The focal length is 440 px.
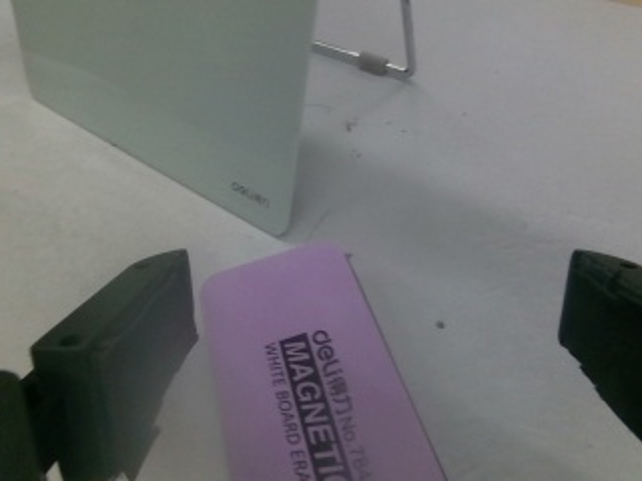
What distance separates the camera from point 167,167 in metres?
0.221

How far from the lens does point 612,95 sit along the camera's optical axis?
240 mm

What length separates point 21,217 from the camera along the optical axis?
213 millimetres

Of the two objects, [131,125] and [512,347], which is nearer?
[512,347]

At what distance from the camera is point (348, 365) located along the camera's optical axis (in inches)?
4.84

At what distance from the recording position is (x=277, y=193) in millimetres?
180

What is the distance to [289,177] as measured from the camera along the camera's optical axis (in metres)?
0.173

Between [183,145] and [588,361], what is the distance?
182 millimetres

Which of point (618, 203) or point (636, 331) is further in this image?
point (618, 203)

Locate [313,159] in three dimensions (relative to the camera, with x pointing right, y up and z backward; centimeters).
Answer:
(-0.3, 4.2, -22.3)

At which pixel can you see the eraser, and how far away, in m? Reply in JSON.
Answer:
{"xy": [315, 339], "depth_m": 0.129}

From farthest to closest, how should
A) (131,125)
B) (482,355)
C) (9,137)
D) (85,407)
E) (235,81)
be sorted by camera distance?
(9,137), (131,125), (235,81), (482,355), (85,407)

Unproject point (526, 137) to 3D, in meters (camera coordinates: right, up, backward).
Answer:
(0.107, 0.054, -0.222)

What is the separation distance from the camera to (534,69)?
0.262 meters

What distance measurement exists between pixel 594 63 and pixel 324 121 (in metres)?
0.174

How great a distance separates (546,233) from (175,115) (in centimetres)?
17.2

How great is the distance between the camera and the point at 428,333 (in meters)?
0.157

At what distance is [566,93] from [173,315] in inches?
9.95
